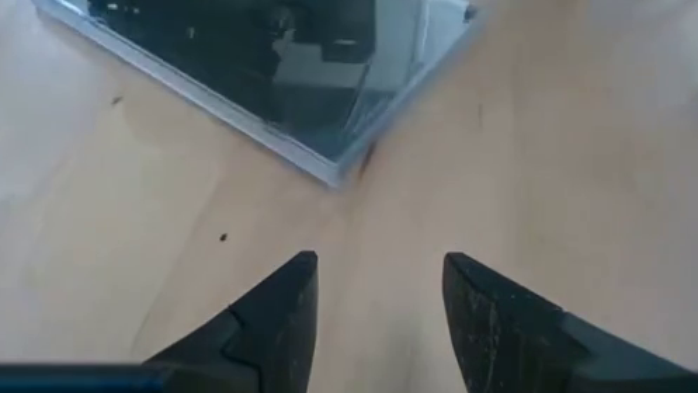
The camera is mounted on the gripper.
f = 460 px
Estimate the true distance between the dark case @ [257, 49] and pixel [131, 202].
Options: 4 centimeters | 2 centimeters | 1 centimeter | 8 centimeters
8 centimeters
Looking at this photo, would you say the dark case @ [257, 49] is nearer to the camera than pixel [323, 170]?
Options: Yes | No
No
How far away from the viewer does pixel [360, 149] sit?
Options: 3 centimeters | 7 centimeters | 16 centimeters | 34 centimeters
16 centimeters
Which is the closer of the two, pixel [392, 305] or pixel [389, 30]?
Options: pixel [389, 30] | pixel [392, 305]
pixel [392, 305]
Depth to pixel [131, 202], please.
Options: 6 centimeters | 13 centimeters
13 centimeters
I'm checking: pixel [100, 72] further than 33 centimeters from the camera?
Options: Yes | No
No
Pixel [100, 72] and pixel [360, 149]: distance?
Options: 20 centimeters | 10 centimeters
10 centimeters
Pixel [389, 30] is how far from pixel [677, 240]?
Options: 7 centimeters | 14 centimeters | 3 centimeters
14 centimeters
